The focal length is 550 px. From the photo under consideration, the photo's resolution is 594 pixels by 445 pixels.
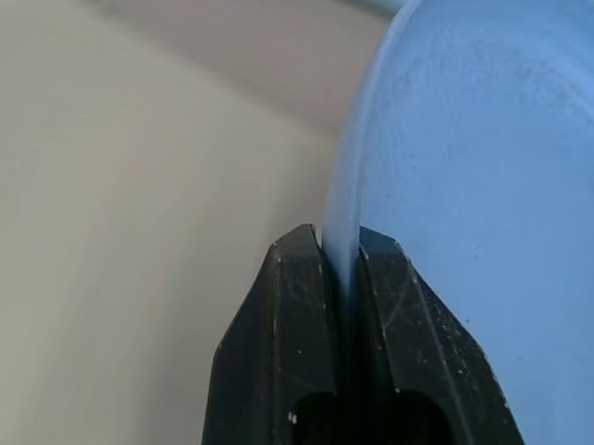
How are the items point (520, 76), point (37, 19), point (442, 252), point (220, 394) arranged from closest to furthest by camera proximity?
point (220, 394), point (442, 252), point (520, 76), point (37, 19)

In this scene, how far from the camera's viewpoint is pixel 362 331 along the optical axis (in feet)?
0.237

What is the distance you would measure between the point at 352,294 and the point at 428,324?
1.2 cm

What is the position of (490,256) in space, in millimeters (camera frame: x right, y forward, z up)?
(50, 142, -9)

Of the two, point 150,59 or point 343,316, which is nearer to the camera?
point 343,316

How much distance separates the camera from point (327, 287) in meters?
0.077

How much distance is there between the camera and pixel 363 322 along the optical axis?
7.2cm

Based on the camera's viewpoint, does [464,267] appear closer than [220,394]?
No

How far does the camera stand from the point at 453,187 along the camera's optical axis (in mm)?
141

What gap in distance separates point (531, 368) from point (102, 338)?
0.129m

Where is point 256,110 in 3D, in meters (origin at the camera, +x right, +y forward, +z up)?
(-0.021, 0.284, 0.059)

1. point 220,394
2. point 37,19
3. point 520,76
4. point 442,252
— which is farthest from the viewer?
point 37,19

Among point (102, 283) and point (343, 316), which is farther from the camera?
point (102, 283)

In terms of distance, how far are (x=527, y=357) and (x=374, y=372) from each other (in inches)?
3.58

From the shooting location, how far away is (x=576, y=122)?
0.612ft

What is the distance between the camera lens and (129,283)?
0.632 ft

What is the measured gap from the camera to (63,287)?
180mm

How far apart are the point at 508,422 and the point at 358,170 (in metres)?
0.042

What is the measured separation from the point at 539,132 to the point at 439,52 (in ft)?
0.162

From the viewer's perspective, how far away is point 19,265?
6.99 inches

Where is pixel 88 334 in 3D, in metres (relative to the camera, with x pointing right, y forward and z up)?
(-0.068, 0.176, -0.037)

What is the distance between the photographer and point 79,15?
267 mm

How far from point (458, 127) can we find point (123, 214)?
5.04 inches
